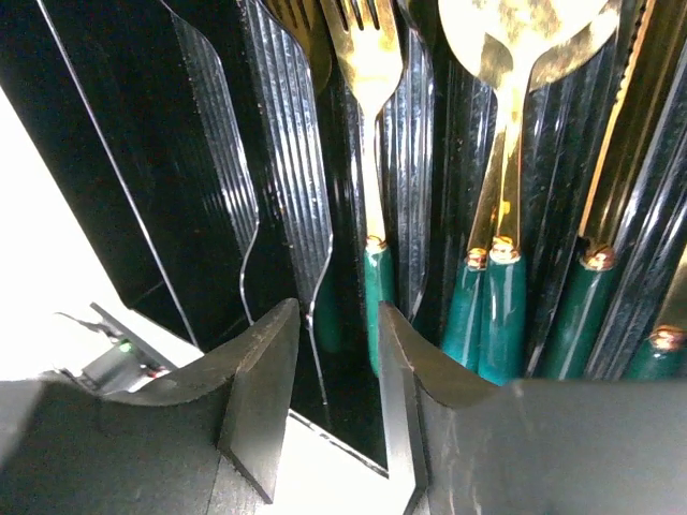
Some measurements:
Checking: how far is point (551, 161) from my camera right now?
Approx. 11.0 cm
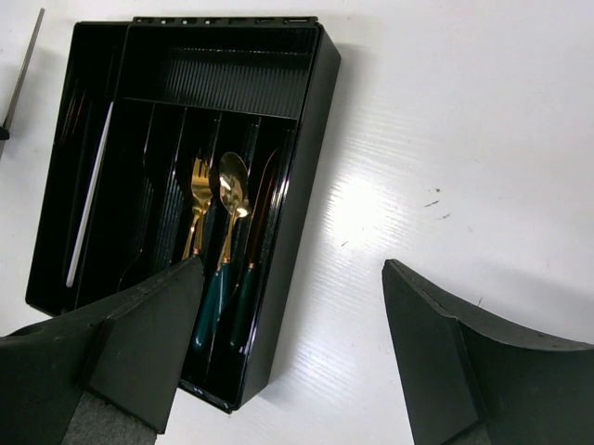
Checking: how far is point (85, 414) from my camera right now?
Approx. 7.3 cm
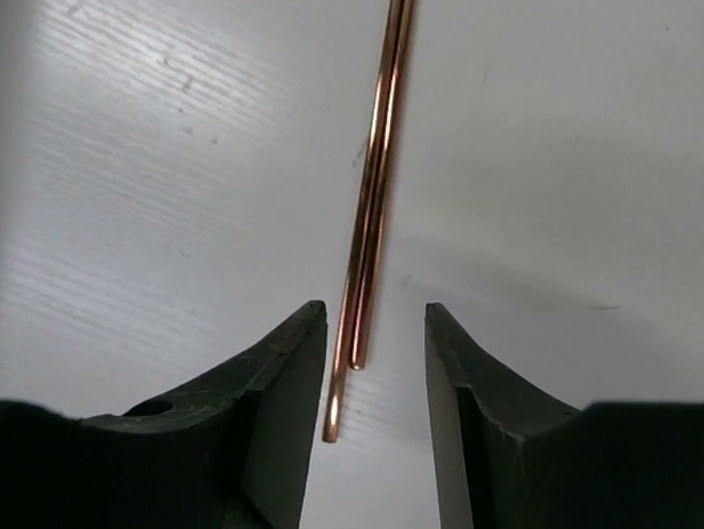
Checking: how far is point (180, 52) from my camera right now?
Approx. 19.6 cm
